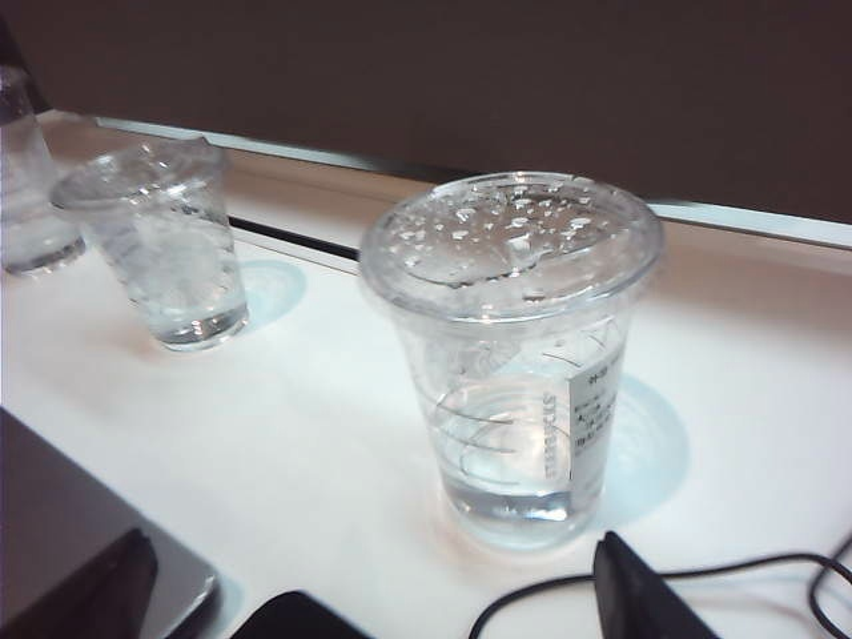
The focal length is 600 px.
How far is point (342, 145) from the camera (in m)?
0.58
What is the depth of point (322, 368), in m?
0.35
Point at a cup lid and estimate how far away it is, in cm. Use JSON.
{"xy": [525, 245], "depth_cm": 18.6}
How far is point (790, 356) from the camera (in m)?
0.31
